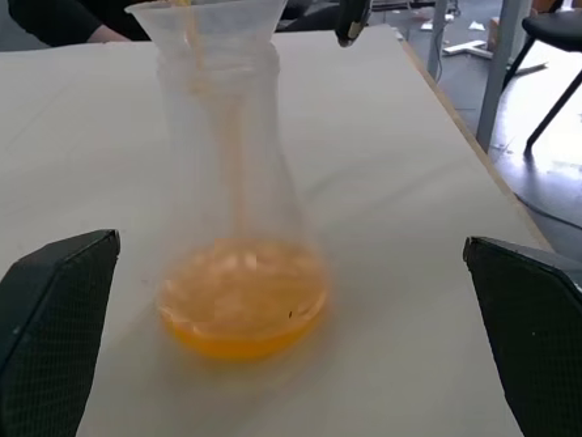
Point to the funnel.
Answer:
[209,15]

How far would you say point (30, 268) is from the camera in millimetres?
73

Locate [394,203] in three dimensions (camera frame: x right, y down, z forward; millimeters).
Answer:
(69, -10, 358)

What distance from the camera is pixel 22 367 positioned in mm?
60

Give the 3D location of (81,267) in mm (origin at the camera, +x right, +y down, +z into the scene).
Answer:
(-33, 8, 79)

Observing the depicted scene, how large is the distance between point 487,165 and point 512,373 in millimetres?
337

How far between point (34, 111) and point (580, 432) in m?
0.576

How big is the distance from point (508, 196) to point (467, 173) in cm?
3.9

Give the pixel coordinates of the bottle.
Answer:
[237, 204]

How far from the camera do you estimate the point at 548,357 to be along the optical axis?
7.7 centimetres

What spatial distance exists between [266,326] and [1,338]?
19.3 centimetres

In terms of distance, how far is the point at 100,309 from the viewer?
88mm

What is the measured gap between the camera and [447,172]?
1.290ft

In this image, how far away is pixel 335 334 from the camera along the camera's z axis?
0.250 meters

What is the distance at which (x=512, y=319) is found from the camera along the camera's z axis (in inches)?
3.48

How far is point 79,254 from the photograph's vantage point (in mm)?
80
